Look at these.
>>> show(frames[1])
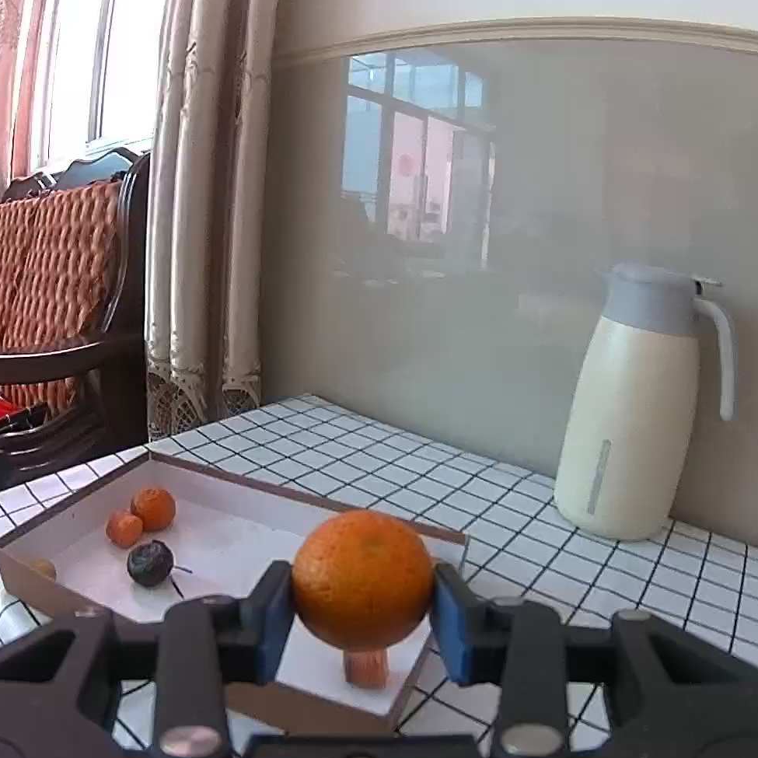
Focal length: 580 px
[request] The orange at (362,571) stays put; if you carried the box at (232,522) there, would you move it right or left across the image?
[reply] right
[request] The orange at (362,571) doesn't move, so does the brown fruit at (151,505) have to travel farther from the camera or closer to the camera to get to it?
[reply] closer
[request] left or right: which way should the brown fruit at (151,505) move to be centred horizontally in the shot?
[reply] right
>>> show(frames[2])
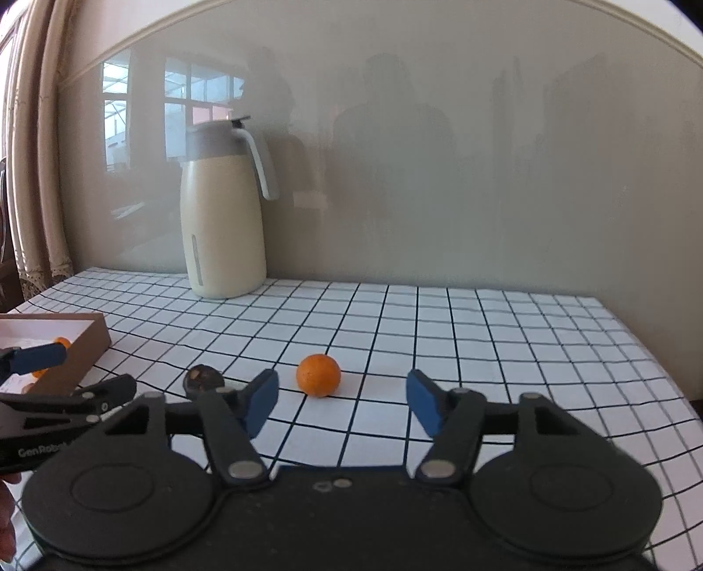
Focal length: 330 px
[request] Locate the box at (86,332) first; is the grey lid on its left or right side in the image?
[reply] right
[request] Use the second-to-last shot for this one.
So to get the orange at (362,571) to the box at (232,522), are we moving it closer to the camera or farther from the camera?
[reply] farther
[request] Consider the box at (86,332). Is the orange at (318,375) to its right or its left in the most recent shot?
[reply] right
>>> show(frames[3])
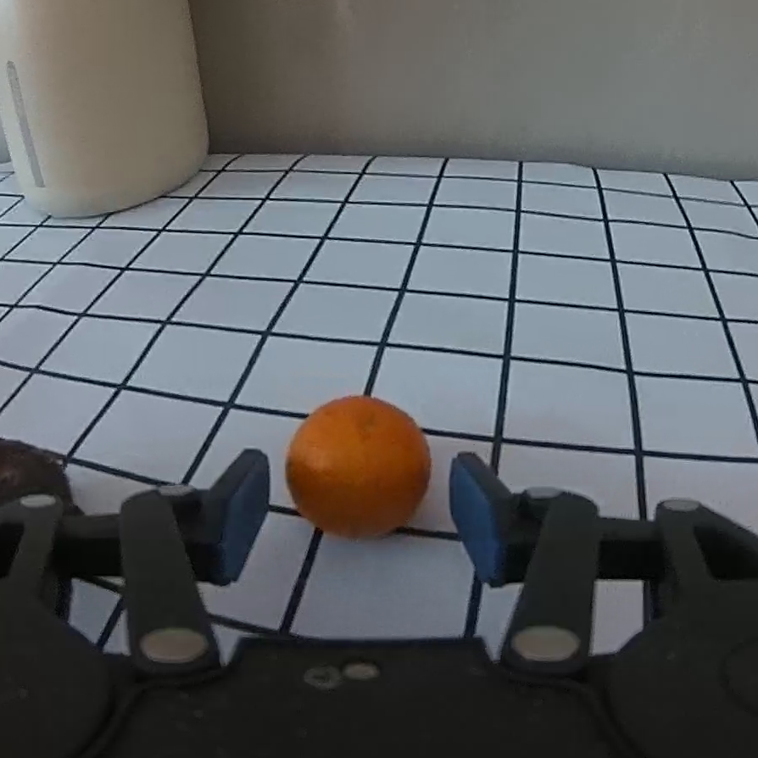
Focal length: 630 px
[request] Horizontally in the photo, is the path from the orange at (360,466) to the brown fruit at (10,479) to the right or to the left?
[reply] left
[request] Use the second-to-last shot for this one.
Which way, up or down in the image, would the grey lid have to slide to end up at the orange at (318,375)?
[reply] down
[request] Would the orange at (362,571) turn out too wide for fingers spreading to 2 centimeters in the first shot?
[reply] yes
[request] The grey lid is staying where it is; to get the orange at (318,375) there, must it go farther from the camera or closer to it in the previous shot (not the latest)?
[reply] farther
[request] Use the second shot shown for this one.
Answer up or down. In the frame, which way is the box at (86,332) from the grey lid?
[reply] down
